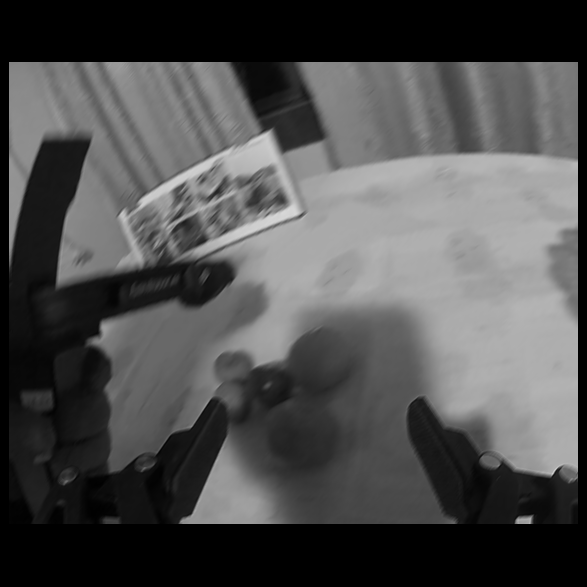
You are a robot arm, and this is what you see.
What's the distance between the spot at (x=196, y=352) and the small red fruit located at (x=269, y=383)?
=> approximately 12.0 cm
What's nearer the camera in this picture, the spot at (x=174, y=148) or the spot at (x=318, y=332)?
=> the spot at (x=318, y=332)
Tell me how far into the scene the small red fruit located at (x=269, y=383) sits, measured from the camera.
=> approximately 17.3 cm
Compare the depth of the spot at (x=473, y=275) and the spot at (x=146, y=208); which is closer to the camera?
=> the spot at (x=473, y=275)
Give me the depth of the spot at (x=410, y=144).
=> approximately 55.0 cm
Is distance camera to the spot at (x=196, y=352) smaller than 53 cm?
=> yes
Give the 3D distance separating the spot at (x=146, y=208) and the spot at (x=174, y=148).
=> approximately 37.1 cm
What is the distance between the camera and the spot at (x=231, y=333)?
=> approximately 26.5 cm
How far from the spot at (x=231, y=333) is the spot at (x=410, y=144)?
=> approximately 55.5 cm
